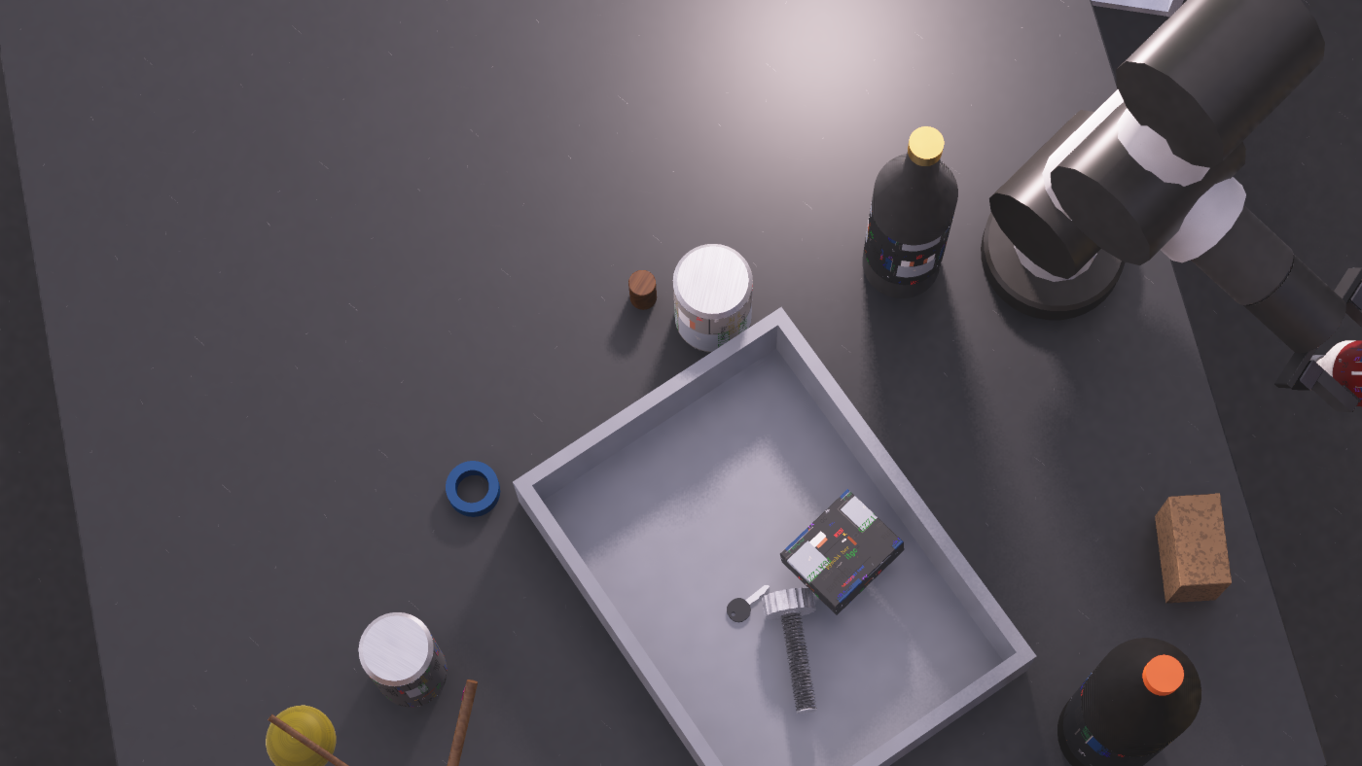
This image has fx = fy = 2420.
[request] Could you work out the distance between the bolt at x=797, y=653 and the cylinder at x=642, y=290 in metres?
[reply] 0.38
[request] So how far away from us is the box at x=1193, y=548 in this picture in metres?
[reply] 2.19
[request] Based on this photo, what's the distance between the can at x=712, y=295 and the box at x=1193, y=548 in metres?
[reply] 0.49
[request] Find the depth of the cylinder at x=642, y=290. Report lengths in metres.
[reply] 2.31
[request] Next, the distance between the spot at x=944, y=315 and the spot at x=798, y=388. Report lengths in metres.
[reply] 0.16
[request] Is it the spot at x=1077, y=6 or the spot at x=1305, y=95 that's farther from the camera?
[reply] spot at x=1305, y=95
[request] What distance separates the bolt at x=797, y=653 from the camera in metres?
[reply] 2.21
